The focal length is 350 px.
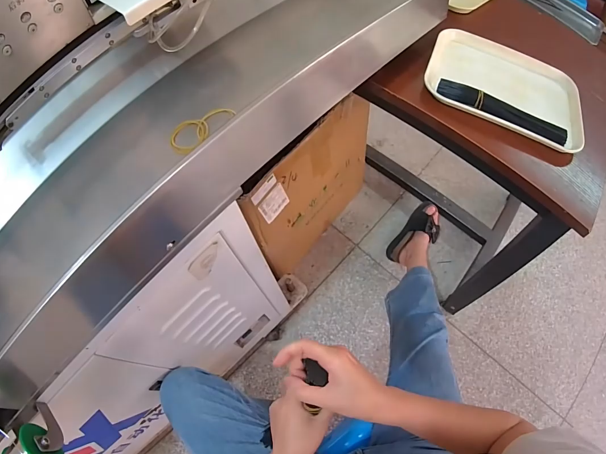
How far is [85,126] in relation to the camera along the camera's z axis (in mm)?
410

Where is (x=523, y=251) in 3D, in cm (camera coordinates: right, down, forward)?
(42.8, 5.2, 58.4)

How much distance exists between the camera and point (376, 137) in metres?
1.399

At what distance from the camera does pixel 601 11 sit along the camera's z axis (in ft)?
5.282

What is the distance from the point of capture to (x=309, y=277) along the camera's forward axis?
117.8cm

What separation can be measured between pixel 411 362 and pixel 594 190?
1.575ft

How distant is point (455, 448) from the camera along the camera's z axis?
0.322 meters

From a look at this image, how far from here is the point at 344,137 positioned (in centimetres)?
87.3

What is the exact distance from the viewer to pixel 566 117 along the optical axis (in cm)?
47.7

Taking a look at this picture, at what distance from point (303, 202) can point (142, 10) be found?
63.7cm

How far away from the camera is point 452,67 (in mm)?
513

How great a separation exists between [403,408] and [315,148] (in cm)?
61.0

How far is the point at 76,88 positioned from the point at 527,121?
0.697 metres

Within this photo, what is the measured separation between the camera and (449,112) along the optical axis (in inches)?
19.84

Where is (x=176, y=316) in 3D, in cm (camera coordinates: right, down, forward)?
(-19.3, 13.9, 50.1)

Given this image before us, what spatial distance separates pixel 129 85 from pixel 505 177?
58.9cm

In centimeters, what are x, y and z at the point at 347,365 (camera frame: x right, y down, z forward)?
(4.4, 13.6, 32.3)
